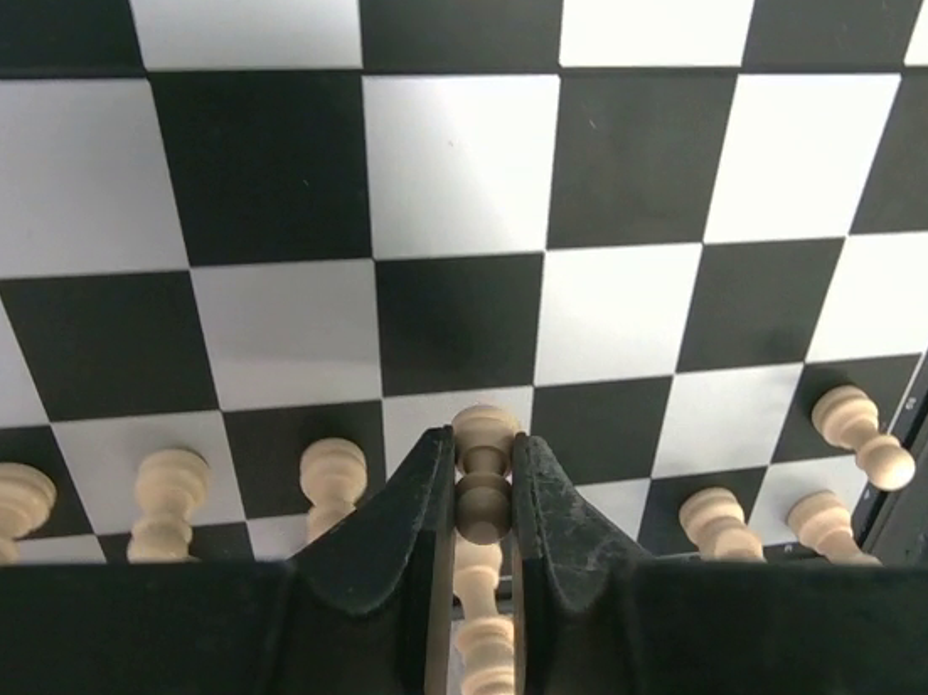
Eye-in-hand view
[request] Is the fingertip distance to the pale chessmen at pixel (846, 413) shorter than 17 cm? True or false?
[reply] true
